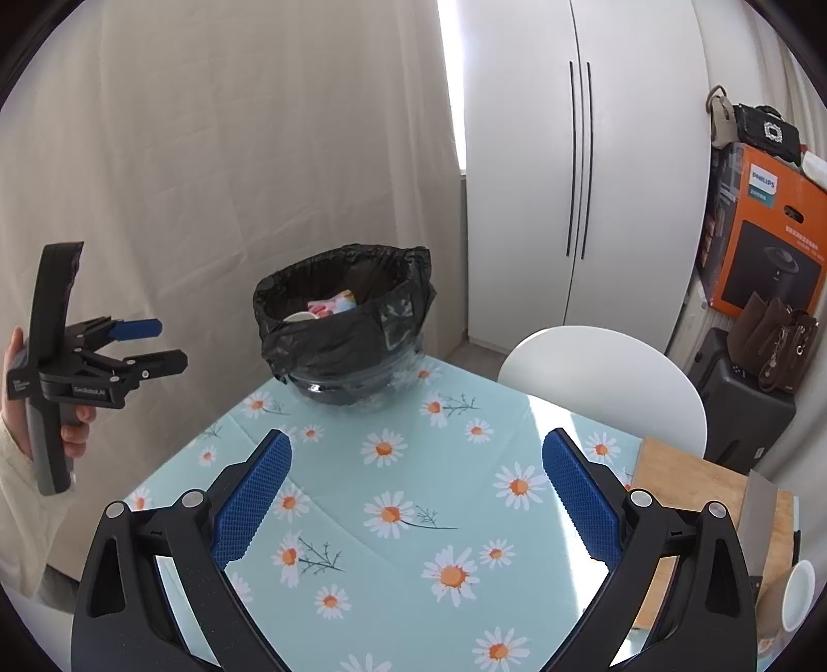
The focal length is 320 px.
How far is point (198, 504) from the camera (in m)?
0.061
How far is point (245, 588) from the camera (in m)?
0.247
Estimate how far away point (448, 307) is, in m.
1.481
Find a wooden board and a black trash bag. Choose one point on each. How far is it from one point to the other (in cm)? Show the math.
Wooden board: pixel (667, 474), depth ≈ 28.5 cm
Black trash bag: pixel (340, 357), depth ≈ 35.6 cm
Offset in the image plane ≈ 43.8 cm
Depth offset = 35.6 - 28.5 = 7.1 cm
Distance = √(offset in the image plane² + depth offset²) = √(43.8² + 7.1²) = 44.4 cm
